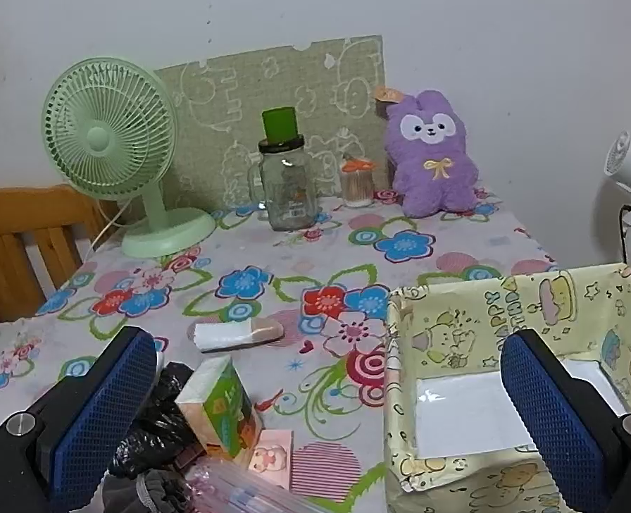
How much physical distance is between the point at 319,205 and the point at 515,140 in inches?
15.68

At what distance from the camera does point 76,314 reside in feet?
1.766

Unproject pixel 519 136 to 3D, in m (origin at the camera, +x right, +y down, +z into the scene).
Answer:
(0.393, -0.224, 0.747)

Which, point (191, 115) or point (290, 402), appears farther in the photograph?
point (191, 115)

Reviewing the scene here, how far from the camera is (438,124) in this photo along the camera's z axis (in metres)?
0.661

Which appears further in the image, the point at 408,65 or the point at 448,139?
the point at 408,65

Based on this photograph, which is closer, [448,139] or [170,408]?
[170,408]

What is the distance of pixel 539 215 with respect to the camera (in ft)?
2.682

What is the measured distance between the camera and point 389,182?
79.8 cm

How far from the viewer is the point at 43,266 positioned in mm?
899

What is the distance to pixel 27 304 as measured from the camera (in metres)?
0.933

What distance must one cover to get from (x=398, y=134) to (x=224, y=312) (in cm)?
39.8

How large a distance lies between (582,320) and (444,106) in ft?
1.630

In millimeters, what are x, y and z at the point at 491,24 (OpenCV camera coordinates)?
(318, -412, 654)

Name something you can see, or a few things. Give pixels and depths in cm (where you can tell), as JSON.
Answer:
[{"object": "grey drawstring pouch", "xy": [141, 499], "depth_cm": 24.1}, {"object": "white roll", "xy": [228, 334], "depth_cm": 43.5}, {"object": "tissue pack", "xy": [222, 404], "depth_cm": 28.0}, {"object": "yellow paper-lined box", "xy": [472, 411], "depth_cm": 30.5}, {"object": "black plastic bag", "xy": [162, 425], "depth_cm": 28.6}, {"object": "clear air-cushion wrap", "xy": [261, 510]}]

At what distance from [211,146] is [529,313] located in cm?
64.9

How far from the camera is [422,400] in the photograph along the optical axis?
0.325 meters

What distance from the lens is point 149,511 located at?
23.8 cm
